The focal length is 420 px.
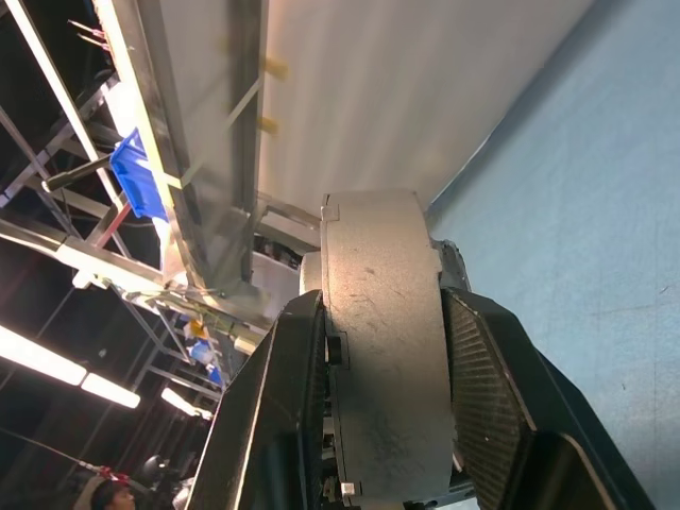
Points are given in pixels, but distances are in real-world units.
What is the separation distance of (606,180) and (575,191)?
0.113 feet

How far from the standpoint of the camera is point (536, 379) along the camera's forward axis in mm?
64

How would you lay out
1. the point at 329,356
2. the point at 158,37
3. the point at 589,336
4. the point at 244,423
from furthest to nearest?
the point at 158,37 > the point at 589,336 > the point at 329,356 > the point at 244,423

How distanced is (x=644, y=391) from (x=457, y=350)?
0.186 metres

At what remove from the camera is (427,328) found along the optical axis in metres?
0.087

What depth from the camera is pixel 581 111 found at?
0.387m

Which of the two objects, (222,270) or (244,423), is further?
(222,270)

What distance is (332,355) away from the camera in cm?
8.7

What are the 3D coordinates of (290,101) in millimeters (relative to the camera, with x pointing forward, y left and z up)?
(772, 81, 284)

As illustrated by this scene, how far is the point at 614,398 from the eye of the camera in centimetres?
22.0

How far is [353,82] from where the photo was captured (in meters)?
0.689

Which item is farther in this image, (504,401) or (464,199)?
(464,199)

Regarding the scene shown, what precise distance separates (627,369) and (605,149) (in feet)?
0.609

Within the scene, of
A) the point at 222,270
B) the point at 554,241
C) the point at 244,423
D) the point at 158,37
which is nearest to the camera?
the point at 244,423

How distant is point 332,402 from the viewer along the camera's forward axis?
8.9 cm

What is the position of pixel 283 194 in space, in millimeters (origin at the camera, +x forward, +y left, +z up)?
(1031, 126, 148)

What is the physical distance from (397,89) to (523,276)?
415 mm

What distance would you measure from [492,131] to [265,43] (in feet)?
1.282

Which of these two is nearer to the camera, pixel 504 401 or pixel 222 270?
pixel 504 401

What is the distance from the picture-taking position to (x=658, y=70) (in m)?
0.302

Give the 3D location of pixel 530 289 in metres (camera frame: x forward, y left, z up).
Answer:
(0.346, -0.162, -0.028)

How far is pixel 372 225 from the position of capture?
10.1cm

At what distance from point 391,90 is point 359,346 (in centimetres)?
65.4
